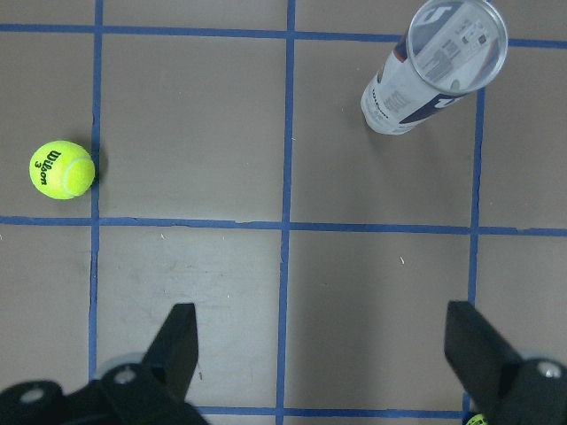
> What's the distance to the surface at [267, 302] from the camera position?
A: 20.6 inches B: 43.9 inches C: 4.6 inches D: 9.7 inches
A
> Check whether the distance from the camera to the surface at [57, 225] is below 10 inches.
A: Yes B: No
B
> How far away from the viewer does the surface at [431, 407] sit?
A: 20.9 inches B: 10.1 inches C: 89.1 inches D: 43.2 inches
A
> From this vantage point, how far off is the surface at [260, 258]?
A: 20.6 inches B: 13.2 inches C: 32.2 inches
A
